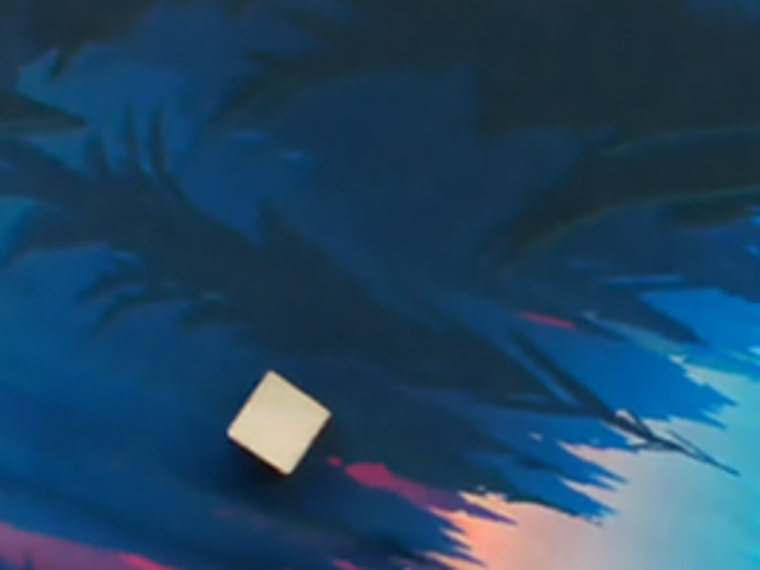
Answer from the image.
width across the block at [279, 421] (centimetres) = 2
depth of the block at [279, 421] (centimetres) = 34
